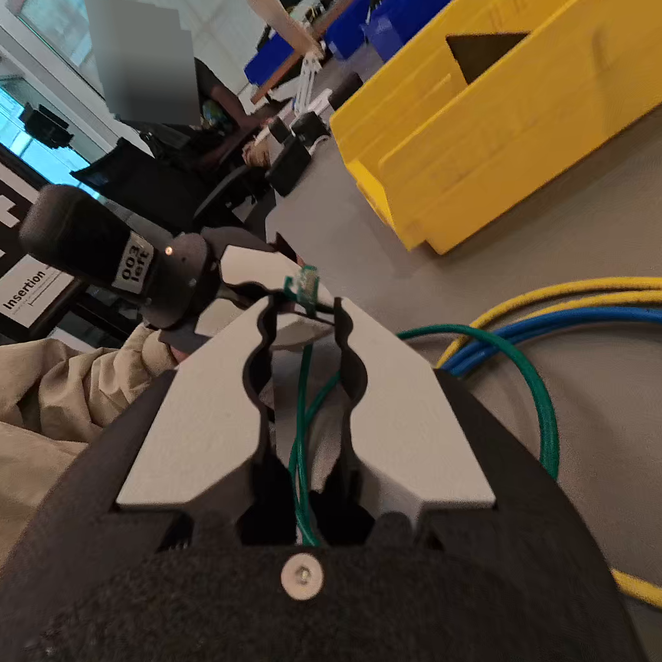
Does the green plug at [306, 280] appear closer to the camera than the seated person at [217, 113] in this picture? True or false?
True
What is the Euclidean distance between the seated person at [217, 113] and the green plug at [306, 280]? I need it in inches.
89.1 in
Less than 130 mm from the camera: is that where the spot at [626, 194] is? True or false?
False
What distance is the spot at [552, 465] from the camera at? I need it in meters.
0.135 m
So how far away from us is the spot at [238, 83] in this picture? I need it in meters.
4.259 m
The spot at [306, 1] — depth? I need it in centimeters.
336.7 cm
